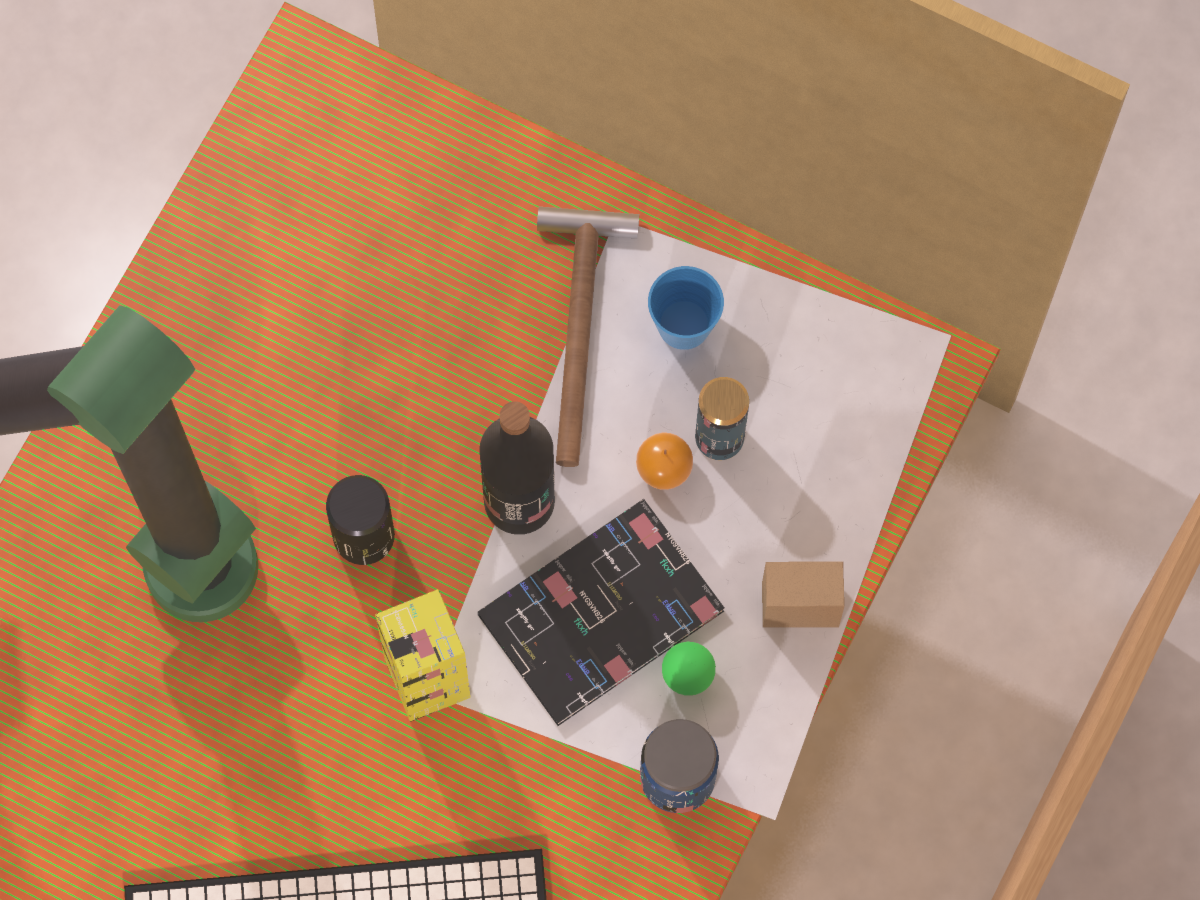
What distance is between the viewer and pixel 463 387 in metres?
4.059

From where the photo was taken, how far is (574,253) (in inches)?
160.86

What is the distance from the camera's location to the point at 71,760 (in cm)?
393.6

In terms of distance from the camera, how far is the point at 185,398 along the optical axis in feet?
13.299

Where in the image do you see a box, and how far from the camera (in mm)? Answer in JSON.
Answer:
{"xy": [802, 594], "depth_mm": 3900}

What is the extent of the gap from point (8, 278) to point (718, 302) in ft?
4.048

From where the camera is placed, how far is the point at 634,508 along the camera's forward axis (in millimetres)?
4003

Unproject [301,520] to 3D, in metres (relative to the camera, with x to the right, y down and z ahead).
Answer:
(-0.319, 0.075, 4.014)

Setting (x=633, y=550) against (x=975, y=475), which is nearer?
(x=633, y=550)

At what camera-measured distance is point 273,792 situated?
3927 millimetres

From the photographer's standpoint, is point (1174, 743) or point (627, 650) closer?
point (627, 650)

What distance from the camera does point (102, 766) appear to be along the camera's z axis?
3.935m

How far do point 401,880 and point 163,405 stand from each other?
2.311 feet

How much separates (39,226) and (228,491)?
3.242 feet

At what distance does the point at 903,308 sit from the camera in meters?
4.087

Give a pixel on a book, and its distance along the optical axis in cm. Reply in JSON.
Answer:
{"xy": [600, 612], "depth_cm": 396.9}

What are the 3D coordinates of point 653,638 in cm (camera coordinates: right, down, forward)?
(5.6, 19.9, 396.1)

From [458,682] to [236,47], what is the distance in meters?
1.380

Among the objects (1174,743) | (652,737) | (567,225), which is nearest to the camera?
(652,737)
